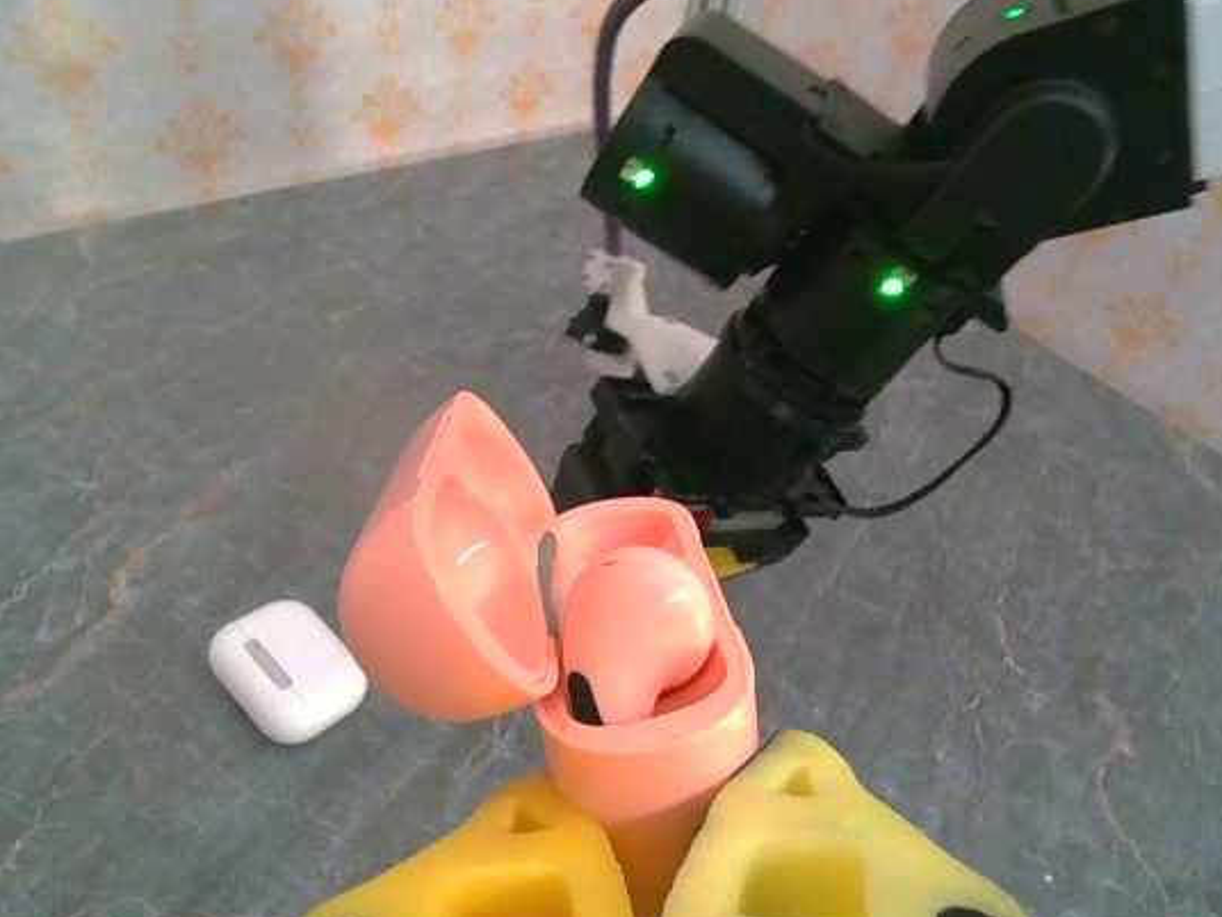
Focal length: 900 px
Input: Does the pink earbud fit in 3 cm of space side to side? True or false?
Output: True
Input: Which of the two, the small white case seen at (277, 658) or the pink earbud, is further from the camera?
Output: The small white case
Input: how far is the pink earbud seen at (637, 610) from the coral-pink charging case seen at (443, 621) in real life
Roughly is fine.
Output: 2 cm
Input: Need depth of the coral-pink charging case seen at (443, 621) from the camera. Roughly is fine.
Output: 7 cm
